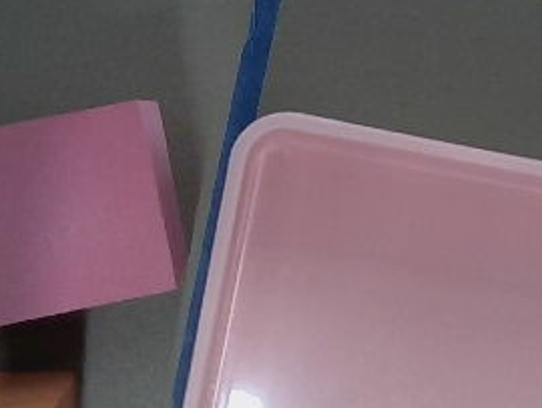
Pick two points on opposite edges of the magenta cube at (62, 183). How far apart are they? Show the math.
Real span ≈ 5.8 cm
Edge pixels: (49, 117), (88, 305)
Span in the image = √((88 - 49)² + (305 - 117)²) = 192 px
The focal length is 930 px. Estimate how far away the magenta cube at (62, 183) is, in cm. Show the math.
Distance from the camera = focal length × real span / span in the image = 930 × 5.8 / 192 = 28.1 cm
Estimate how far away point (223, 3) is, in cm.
33.5
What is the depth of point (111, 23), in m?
0.33
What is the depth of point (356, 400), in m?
0.35
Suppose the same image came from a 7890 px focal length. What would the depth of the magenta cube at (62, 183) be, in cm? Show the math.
Distance from the camera = focal length × real span / span in the image = 7890 × 5.8 / 192 = 238.3 cm
